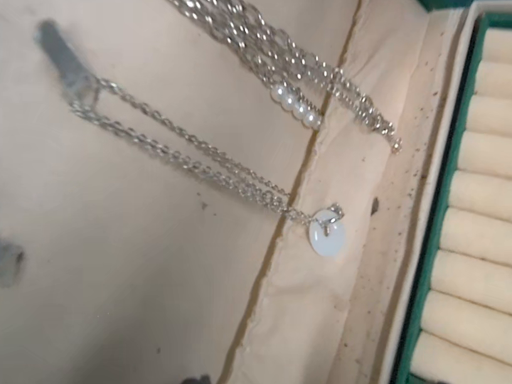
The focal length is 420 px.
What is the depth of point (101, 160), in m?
0.106
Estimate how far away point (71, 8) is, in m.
0.097
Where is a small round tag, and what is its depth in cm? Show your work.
Location: (325, 242)
Endpoints: (327, 209), (327, 256)
Apparent size = 256 - 209 = 47 px
True size ≈ 1.8 cm
Distance = focal length × true size / apparent size = 420 × 1.8 / 47 = 16.1 cm
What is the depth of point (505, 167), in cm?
16.8
